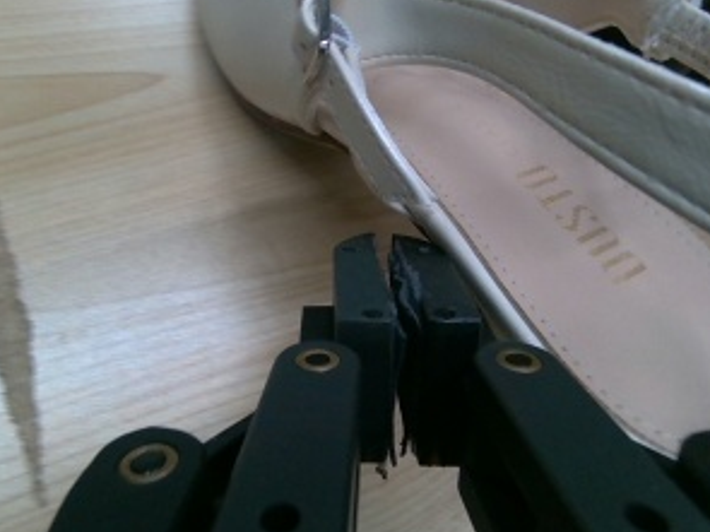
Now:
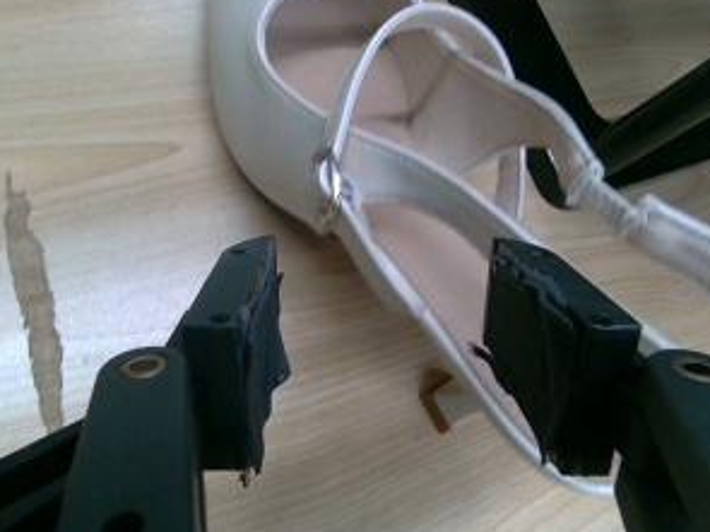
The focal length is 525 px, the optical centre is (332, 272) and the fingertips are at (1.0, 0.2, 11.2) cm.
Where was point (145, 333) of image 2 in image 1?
[138, 299]
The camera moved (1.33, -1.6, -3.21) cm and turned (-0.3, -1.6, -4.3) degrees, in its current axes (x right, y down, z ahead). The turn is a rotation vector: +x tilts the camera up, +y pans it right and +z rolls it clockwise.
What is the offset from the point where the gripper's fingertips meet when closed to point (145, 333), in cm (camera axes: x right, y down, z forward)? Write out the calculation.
Match in image 1: (138, 299)
Lens distortion: small
Without the rotation = (138, 299) rotated by (0.3, 1.6, 4.3) degrees = (153, 282)
Shift in y = 282 − 333 = -51 px
Pixels from centre = 282 − 272 = 10 px
Depth = (focal length × move down − pixels from centre × move ahead) ÷ shift = (525 × (-1.6) − 10 × (-3.21)) ÷ (-51) = (-840 − (-32.1)) ÷ (-51) = -807.9 ÷ (-51) = 15.8 cm
Right of the camera = (x − centre x) × depth ÷ focal length = (145 − 332) × 15.8 ÷ 525 = -5.6 cm
Down from the camera = (y − centre y) × depth ÷ focal length = (333 − 272) × 15.8 ÷ 525 = 1.8 cm
From the fingertips = (right, down, depth) − fingertips = (-5.6, 1.8, 15.8) − (1.0, 0.2, 11.2) = (-6.6, 1.6, 4.6) cm
Is that point where the fingertips would close? no
